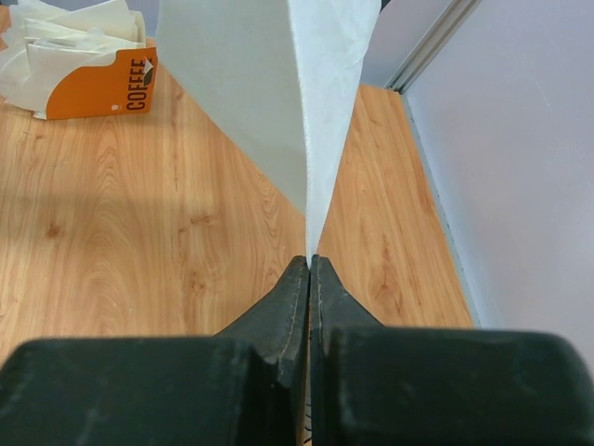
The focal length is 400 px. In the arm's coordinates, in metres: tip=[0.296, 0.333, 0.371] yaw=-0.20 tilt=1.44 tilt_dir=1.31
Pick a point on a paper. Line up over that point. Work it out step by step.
Paper: at (263, 56)
Going straight down, the gripper lands at: (161, 394)
Offset right in the image ≈ -0.027 m (as if seen from straight overhead; perspective puts the point's pixel right of the landing spot)
Offset up in the image ≈ 0.070 m
Image right, in the arm's axes = (cos(yaw), sin(yaw)) = (cos(-0.20), sin(-0.20)) = (0.980, -0.199)
Image up, in the arm's axes = (-sin(yaw), cos(yaw)) = (0.199, 0.980)
Move = offset right · image right + offset up · image up = -0.027 · (0.980, -0.199) + 0.070 · (0.199, 0.980) = (-0.013, 0.074) m
Goal = tip + move = (0.296, 0.333) + (-0.013, 0.074) = (0.283, 0.407) m
Length of the move = √((-0.013)² + 0.074²) = 0.075 m
Lined up to begin with (within 0.02 m)? 0.075 ≥ 0.02, so no
